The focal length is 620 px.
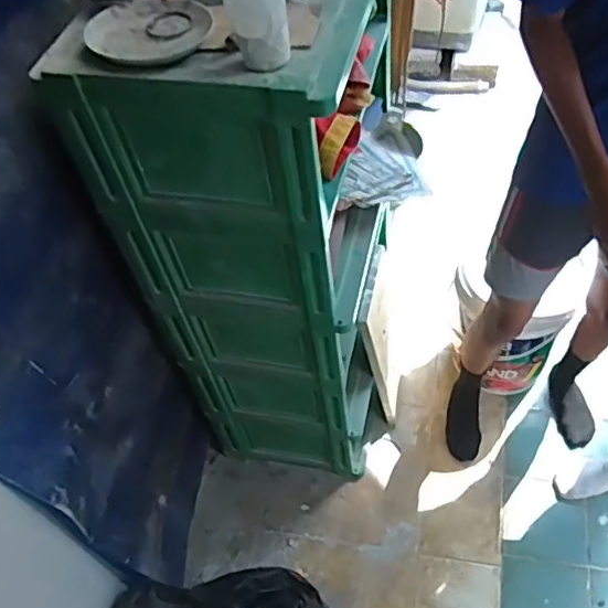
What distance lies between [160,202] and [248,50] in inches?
11.83

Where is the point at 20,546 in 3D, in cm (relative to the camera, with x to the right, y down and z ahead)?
(-44.7, 38.5, 98.6)

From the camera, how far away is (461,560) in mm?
1479

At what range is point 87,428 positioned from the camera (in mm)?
1127

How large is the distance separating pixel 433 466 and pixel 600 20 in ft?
3.79

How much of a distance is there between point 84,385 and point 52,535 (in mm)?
253

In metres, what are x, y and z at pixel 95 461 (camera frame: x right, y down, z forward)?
(-0.385, 0.294, 1.157)

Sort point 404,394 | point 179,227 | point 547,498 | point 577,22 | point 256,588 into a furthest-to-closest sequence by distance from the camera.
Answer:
point 404,394 → point 547,498 → point 256,588 → point 179,227 → point 577,22

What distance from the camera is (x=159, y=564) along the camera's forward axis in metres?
1.36

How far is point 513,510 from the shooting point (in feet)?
5.10

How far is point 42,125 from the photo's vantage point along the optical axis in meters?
0.89

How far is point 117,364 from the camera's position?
1190 mm

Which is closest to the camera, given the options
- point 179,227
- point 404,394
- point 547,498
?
point 179,227

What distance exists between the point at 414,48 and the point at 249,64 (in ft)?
6.23

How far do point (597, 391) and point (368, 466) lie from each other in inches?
25.57

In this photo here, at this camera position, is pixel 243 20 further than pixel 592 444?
No

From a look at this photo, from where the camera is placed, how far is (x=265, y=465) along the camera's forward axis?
1.69 metres

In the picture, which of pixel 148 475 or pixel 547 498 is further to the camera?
pixel 547 498

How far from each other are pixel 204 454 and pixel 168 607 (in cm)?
47.3

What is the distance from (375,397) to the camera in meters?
1.65

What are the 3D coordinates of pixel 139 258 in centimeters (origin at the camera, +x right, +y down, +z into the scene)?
(-27.8, -7.5, 108.1)

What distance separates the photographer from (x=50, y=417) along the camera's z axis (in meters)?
1.02

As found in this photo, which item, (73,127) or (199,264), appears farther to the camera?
(199,264)
